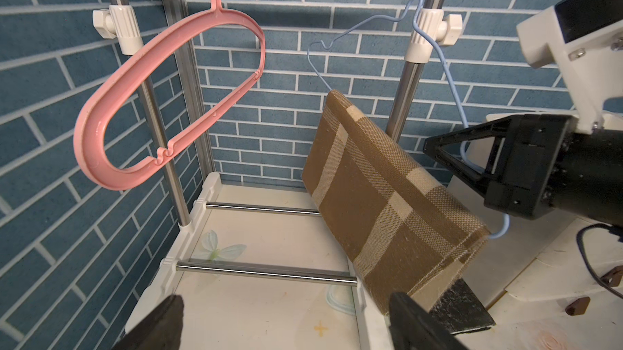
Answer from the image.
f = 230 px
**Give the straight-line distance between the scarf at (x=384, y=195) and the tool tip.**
My estimate: 0.257 m.

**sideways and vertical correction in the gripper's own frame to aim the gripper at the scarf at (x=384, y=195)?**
It's 0.134 m right and 0.087 m down in the gripper's frame.

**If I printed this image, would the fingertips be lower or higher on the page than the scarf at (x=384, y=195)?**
In the image, the fingertips appear lower than the scarf at (x=384, y=195).

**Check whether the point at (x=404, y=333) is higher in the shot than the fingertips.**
No.

